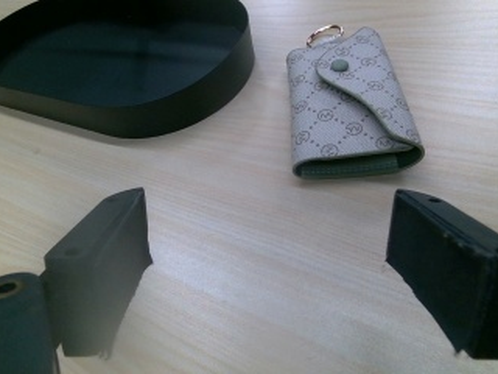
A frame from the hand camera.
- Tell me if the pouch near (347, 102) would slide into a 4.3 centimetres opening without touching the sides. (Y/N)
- N
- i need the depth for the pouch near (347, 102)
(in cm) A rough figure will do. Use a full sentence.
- Looking through the camera, the pouch near (347, 102) is about 19 centimetres away.
